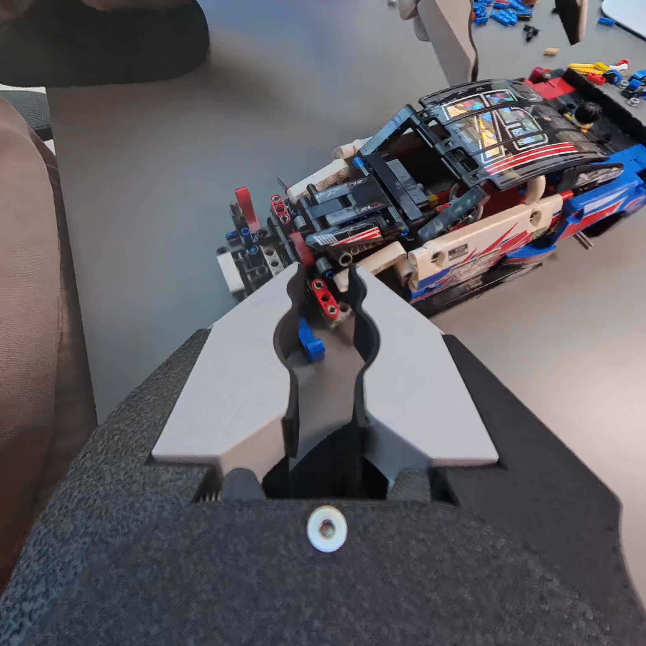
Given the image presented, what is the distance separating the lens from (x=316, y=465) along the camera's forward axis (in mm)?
158

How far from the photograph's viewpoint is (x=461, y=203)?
14.9cm

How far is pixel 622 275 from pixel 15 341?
13.59 inches

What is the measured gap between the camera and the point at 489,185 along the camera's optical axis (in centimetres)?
15.7

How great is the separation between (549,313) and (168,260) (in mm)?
242

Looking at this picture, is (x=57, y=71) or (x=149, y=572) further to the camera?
(x=57, y=71)

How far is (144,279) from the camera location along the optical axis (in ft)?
0.677

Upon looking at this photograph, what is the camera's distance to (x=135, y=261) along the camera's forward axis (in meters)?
0.211

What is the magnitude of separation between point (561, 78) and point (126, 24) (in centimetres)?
35.0

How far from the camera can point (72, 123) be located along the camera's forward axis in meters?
0.253

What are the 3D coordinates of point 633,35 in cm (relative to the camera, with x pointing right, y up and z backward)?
(32.6, 30.4, -31.6)

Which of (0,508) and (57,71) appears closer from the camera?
(0,508)

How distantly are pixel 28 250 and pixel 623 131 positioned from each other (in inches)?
13.57

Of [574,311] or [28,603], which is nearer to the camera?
[28,603]

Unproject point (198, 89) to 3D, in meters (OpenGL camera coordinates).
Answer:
(-0.107, 0.204, -0.271)

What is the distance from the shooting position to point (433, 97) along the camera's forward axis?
168mm

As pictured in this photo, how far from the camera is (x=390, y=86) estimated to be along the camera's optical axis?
278 millimetres
